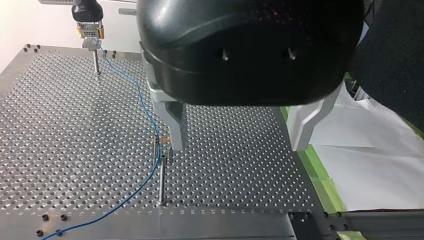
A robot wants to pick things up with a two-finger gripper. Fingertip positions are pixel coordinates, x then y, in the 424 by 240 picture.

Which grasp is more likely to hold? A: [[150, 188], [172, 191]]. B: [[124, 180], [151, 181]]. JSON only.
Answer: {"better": "A", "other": "misses"}

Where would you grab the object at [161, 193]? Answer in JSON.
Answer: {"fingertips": [[153, 188], [169, 189]]}

